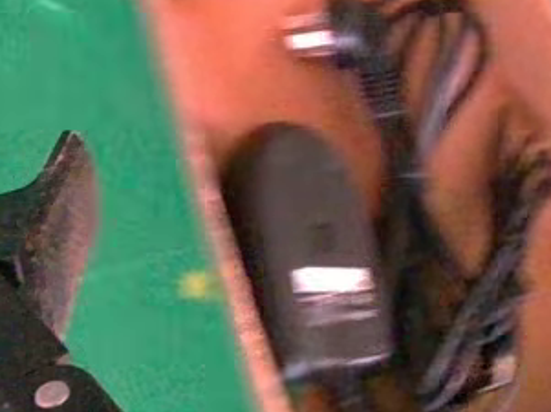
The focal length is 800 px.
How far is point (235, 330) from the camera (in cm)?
31.9
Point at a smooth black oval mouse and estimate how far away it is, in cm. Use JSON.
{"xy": [310, 248], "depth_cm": 31.9}
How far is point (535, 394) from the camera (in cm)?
33.7
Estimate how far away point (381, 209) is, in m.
0.352
